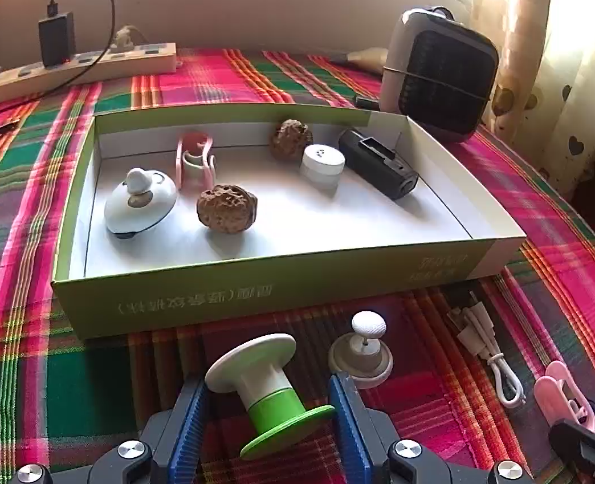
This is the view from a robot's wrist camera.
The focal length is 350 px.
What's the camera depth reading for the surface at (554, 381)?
That's 13.2 centimetres.
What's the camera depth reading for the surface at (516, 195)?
That's 31.3 centimetres.
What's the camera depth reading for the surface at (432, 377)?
That's 14.2 centimetres.
